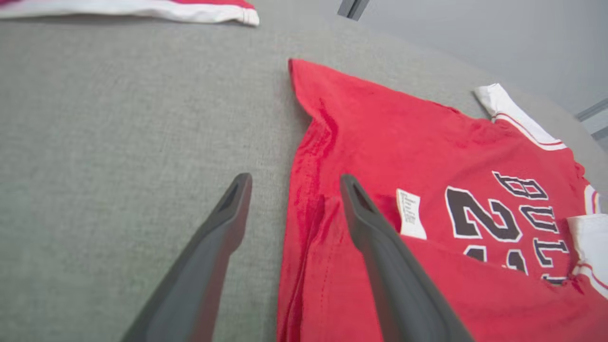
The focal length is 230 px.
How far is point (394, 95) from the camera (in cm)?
24.1
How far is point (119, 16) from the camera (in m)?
0.19
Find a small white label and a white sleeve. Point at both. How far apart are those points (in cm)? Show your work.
Small white label: at (408, 201), depth ≈ 17.2 cm
White sleeve: at (503, 109), depth ≈ 29.6 cm
Gap across the image ≈ 21.1 cm
Depth gap = 29.6 - 17.2 = 12.4 cm
Straight-line distance = sqrt(gap across the image^2 + depth gap^2) = sqrt(21.1^2 + 12.4^2) = 24.5 cm
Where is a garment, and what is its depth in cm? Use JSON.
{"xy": [492, 174], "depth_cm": 23.3}
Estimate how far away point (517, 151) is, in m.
0.26
